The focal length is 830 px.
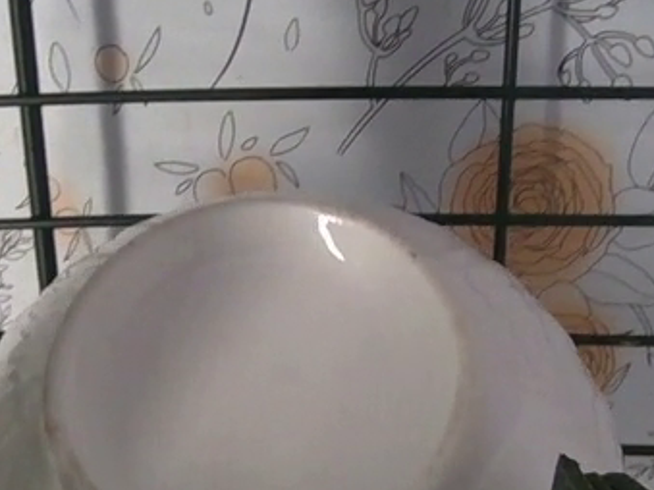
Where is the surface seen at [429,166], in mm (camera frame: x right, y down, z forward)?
(24, -18, 196)

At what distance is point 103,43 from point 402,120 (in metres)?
0.071

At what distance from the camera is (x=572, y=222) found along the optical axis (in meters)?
0.199

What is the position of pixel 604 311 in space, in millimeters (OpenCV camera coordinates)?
(68, 16, 206)

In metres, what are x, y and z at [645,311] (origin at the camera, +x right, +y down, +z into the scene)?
(0.077, 0.016, 0.205)

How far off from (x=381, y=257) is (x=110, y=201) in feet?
0.345

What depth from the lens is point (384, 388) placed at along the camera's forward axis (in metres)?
0.102

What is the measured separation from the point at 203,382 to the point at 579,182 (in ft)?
0.404

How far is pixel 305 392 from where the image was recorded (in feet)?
0.337

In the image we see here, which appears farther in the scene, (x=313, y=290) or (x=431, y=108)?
(x=431, y=108)

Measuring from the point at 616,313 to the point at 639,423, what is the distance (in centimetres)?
3.1

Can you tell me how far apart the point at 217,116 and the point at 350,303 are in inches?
3.75

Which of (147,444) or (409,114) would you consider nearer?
(147,444)

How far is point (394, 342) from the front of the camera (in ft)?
0.347

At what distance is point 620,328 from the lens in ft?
0.678

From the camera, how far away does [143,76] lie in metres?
0.190

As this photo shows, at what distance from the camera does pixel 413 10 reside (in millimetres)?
185

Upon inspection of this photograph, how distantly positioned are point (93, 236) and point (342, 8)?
0.080 m

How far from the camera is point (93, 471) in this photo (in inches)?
3.62

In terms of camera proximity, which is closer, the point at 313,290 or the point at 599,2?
the point at 313,290

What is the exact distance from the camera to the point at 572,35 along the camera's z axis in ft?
0.611
